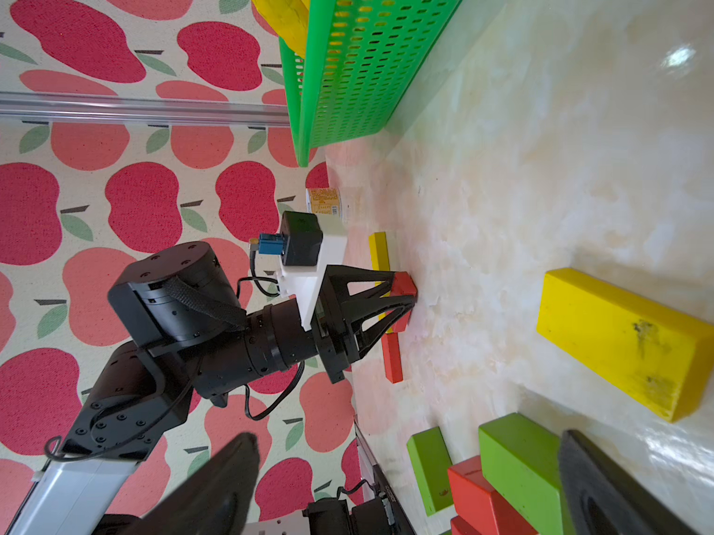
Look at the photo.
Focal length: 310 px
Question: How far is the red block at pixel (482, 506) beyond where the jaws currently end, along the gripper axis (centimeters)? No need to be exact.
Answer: 5 cm.

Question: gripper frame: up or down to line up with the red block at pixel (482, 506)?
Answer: Down.

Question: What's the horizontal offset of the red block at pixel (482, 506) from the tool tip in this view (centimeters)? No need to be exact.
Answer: 5 cm to the right.

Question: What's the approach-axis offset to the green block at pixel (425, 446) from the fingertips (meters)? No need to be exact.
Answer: 0.14 m.

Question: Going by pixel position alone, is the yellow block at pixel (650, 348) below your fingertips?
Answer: No.

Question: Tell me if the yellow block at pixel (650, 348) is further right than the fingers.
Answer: Yes.

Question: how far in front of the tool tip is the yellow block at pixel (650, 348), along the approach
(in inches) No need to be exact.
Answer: 1 in.

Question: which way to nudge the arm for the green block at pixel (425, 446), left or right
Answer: Right.

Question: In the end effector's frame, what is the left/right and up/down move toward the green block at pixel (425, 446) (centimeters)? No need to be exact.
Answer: 2 cm to the right, 19 cm down.

